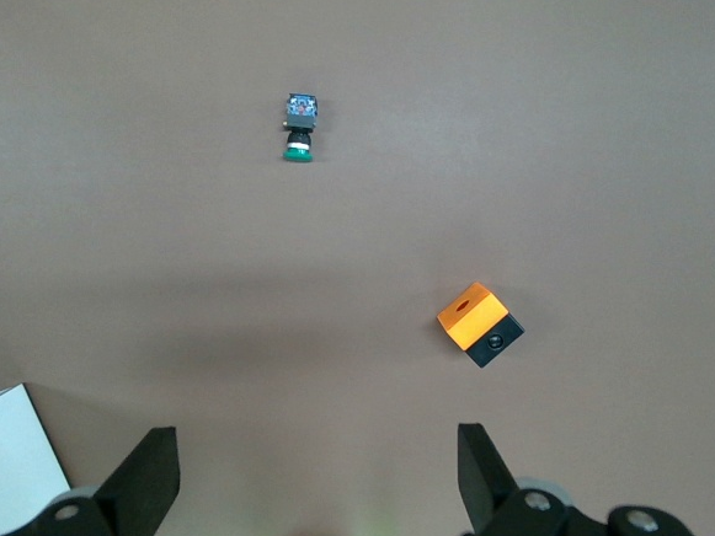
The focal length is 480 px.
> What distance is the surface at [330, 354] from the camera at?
The surface at [330, 354] sits about 66.2 centimeters away.
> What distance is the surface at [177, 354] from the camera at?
The surface at [177, 354] sits about 66.2 centimeters away.
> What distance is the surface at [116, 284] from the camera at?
The surface at [116, 284] sits about 64.6 centimeters away.
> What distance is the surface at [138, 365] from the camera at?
The surface at [138, 365] sits about 66.5 centimeters away.
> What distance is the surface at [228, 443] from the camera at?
The surface at [228, 443] sits about 68.4 centimeters away.
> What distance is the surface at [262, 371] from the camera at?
The surface at [262, 371] sits about 66.6 centimeters away.
